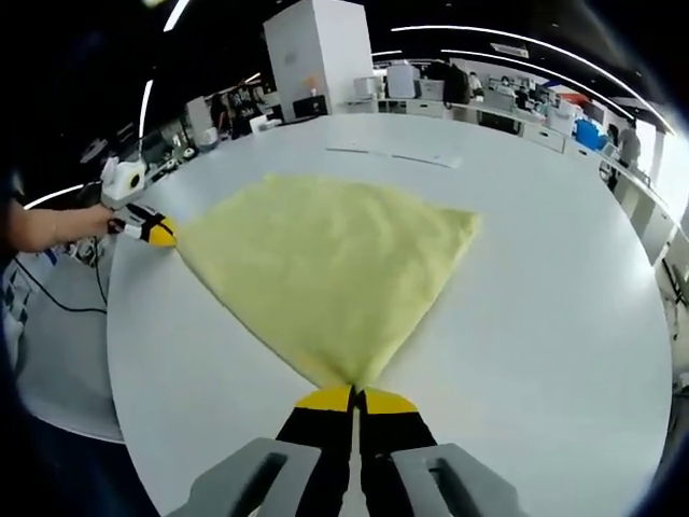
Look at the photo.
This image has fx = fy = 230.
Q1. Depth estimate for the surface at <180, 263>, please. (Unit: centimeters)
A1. The depth is 24.6 centimeters.

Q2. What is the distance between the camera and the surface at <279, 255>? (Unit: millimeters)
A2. 219 millimeters.

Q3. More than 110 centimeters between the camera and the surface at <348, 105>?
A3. yes

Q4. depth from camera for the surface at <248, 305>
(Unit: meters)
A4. It's roughly 0.181 meters from the lens.

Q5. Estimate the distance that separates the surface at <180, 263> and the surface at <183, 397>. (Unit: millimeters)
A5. Estimated: 198 millimeters.

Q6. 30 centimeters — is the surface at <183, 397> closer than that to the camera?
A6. yes

